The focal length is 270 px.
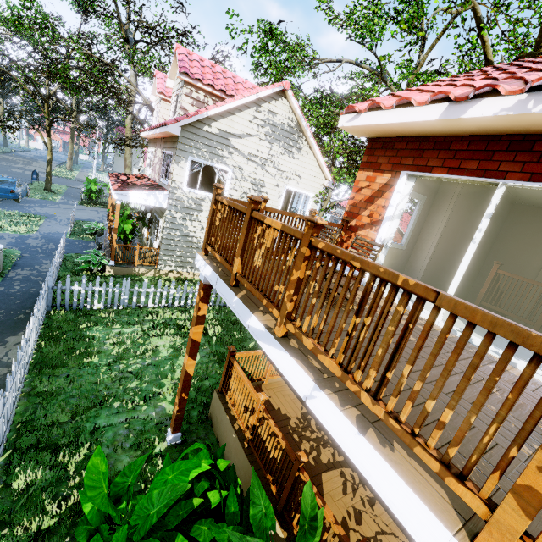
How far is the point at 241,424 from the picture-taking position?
192 inches

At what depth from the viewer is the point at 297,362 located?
7.06ft

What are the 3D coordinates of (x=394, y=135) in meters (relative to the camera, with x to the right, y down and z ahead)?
(2.21, -2.42, 4.85)

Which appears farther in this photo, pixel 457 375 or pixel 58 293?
pixel 58 293

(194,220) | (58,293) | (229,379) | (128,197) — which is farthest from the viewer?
(194,220)

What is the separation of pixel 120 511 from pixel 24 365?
5.06 meters

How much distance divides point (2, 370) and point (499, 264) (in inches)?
429

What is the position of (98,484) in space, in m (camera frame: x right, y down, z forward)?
(-1.44, 1.78, 2.26)

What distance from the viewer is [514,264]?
27.1 ft

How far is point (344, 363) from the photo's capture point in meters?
2.32

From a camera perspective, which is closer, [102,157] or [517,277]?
[517,277]

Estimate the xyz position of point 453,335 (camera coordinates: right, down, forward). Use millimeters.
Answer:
(2550, 905, 3787)

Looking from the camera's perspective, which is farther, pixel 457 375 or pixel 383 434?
pixel 457 375

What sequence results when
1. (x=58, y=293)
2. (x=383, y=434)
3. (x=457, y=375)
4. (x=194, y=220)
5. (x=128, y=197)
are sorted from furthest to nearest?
(x=194, y=220), (x=128, y=197), (x=58, y=293), (x=457, y=375), (x=383, y=434)

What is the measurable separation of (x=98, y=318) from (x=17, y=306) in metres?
2.25

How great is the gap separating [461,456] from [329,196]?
2486 cm

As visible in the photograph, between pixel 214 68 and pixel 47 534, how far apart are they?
14.6 meters

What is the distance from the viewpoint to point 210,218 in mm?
4090

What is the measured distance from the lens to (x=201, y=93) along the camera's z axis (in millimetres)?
11016

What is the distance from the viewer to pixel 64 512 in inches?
153

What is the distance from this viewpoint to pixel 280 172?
13594 millimetres

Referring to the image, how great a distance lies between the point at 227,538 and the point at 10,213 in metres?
20.3

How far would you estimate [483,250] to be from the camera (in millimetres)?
8523
